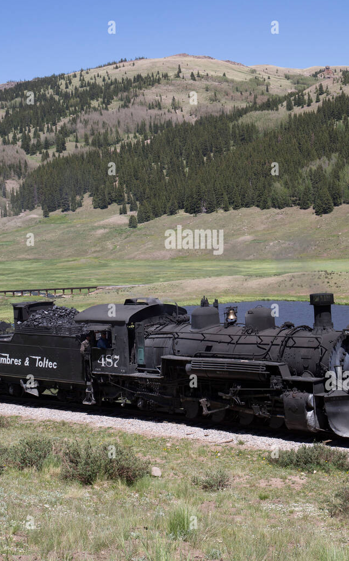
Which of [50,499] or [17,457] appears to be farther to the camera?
[17,457]

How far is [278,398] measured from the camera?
61.9ft

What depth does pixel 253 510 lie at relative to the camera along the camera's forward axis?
1304 centimetres

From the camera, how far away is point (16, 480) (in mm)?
14748

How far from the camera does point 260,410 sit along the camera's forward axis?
64.5ft

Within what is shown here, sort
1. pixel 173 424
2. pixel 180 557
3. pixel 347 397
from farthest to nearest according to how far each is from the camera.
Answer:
pixel 173 424 → pixel 347 397 → pixel 180 557

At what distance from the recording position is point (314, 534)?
10.9m

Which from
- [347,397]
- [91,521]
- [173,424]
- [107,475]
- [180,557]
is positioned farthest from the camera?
[173,424]

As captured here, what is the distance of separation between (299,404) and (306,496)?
4028 mm

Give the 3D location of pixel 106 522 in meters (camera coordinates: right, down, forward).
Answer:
(-1.17, 4.19, 11.08)

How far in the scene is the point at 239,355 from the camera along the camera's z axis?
65.1ft

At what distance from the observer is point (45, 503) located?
40.8 feet

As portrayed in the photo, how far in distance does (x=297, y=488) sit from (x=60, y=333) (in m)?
12.4

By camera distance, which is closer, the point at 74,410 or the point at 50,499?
the point at 50,499

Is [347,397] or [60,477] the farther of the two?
[347,397]

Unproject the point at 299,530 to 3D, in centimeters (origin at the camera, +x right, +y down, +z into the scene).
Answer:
(220, 442, 1116)

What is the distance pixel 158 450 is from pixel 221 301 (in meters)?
43.8

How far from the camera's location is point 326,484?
49.3 feet

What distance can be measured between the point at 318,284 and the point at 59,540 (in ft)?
200

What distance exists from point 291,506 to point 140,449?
21.2ft

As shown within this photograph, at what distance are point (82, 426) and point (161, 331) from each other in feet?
13.9

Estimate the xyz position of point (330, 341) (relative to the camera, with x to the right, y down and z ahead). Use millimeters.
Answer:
(4588, 1792, 18397)

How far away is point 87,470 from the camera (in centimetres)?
1520
